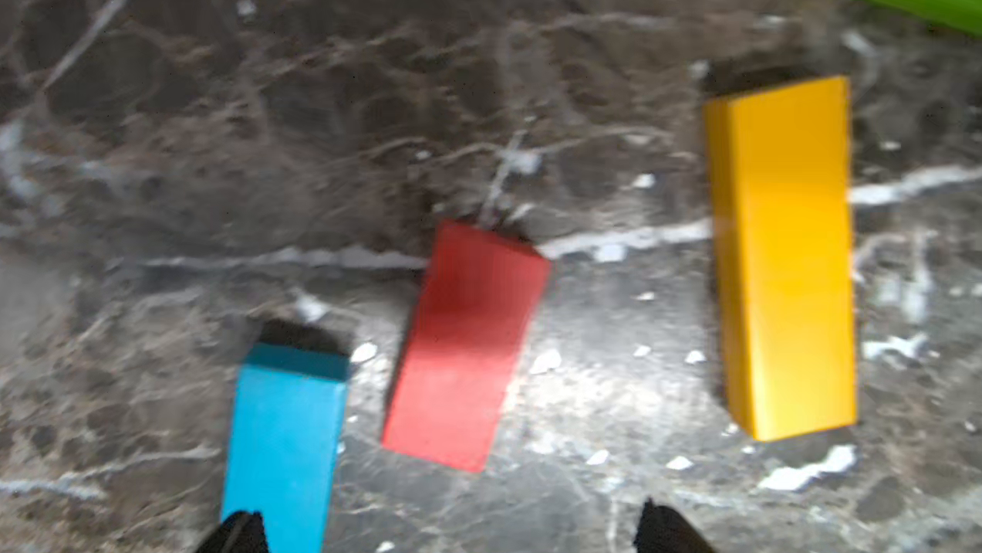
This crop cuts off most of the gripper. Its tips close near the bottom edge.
what's the forward distance to the amber bar from the fingertips along the tool axis
Use centimeters. Format: JSON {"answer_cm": 5.6}
gripper to the amber bar: go left or go right? Format: JSON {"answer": "right"}
Vertically, in the gripper's view, how far is the amber bar from the jaws' center line (centimeters)? Format: JSON Use signs: + is up. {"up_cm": 2.2}
